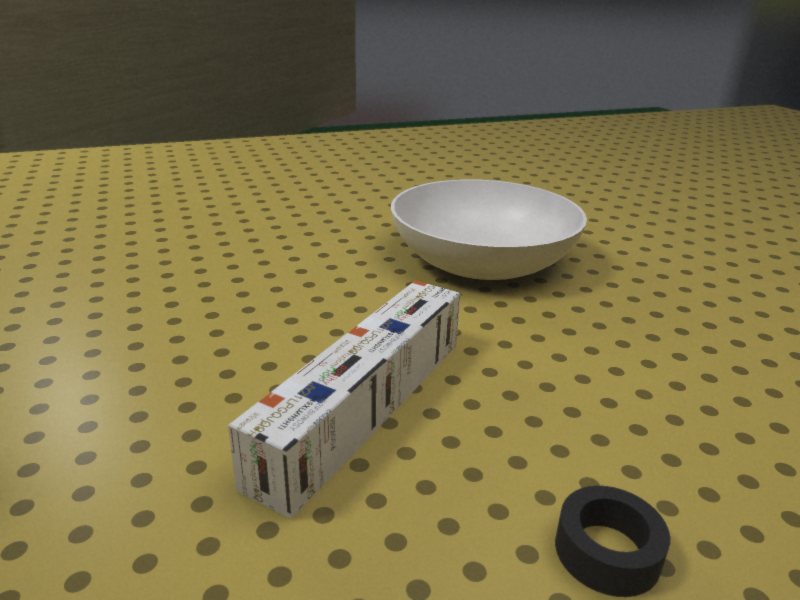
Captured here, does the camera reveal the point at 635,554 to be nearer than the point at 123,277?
Yes

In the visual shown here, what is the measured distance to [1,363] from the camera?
0.433m

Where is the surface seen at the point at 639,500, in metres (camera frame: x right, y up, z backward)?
(0.118, -0.099, -0.311)

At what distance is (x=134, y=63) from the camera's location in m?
3.343

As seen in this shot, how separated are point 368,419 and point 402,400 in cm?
4.2

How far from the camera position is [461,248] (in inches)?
20.04

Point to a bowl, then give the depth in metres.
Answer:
(487, 224), 0.652 metres

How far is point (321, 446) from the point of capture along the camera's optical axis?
1.069ft

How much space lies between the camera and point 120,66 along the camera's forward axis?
3.270 meters

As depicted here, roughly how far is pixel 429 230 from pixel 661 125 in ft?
2.426

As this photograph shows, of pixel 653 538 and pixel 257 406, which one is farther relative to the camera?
pixel 257 406

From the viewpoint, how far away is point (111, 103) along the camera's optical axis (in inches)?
128.83

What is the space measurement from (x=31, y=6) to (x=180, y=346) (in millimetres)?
3061

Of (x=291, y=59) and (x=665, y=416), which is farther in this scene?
(x=291, y=59)

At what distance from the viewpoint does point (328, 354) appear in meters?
0.370

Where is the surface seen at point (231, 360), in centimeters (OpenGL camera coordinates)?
(-11.8, -4.3, -44.4)

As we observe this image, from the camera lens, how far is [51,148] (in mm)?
3029

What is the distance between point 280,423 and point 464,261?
0.251 m
